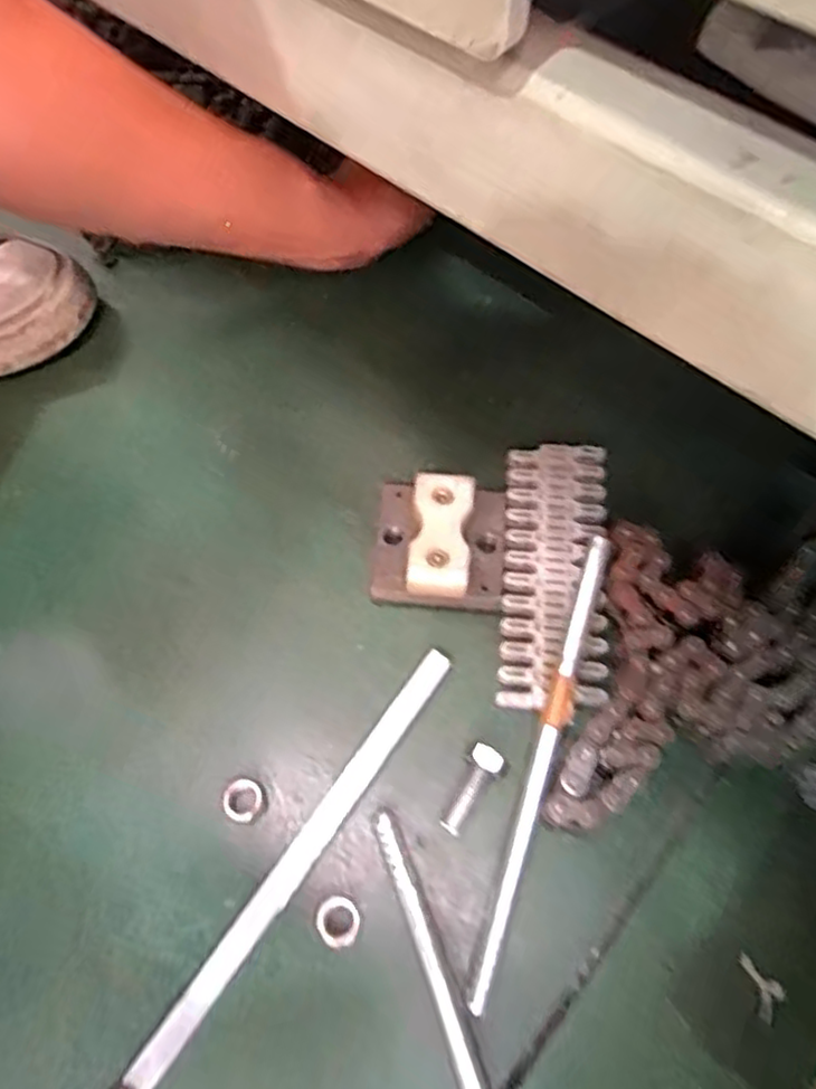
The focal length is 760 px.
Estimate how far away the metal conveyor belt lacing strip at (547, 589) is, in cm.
39.6
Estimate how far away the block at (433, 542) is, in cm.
39.4
